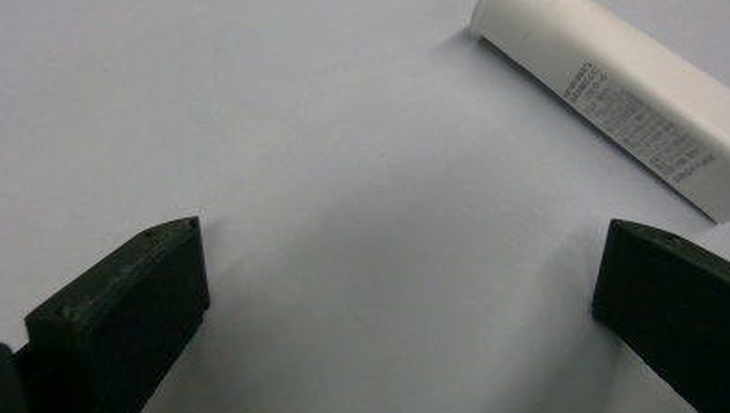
camera-to-spot at (378, 216) distance ... 109 mm
the spot at (666, 306) z-depth ... 69 mm
the spot at (235, 172) distance from viewpoint ... 115 mm
